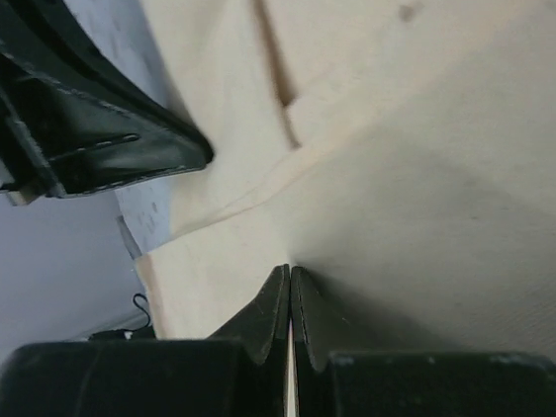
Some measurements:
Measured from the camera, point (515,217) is 3 inches away.
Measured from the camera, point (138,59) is 11 inches away.
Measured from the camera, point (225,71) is 6 inches away.
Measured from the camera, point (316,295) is 4 inches away.
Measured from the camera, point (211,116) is 8 inches away.
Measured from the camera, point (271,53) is 5 inches away.
